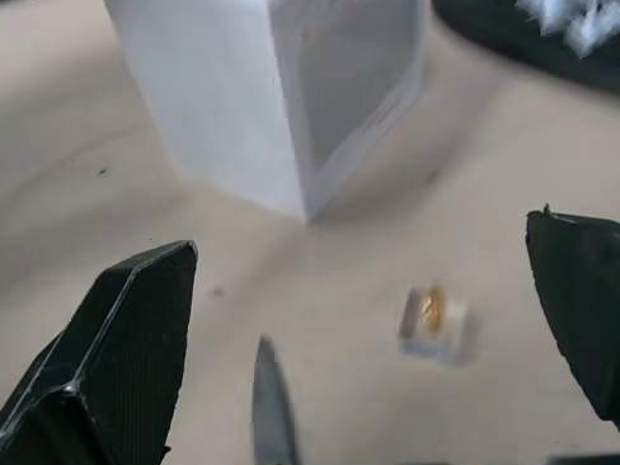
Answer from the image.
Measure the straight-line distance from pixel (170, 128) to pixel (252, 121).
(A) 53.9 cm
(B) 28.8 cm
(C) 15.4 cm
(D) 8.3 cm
D

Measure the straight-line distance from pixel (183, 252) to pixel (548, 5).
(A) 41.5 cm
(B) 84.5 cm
A

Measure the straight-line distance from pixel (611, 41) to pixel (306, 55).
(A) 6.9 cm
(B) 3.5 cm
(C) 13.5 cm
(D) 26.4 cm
D

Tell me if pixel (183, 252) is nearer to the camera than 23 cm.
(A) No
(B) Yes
B

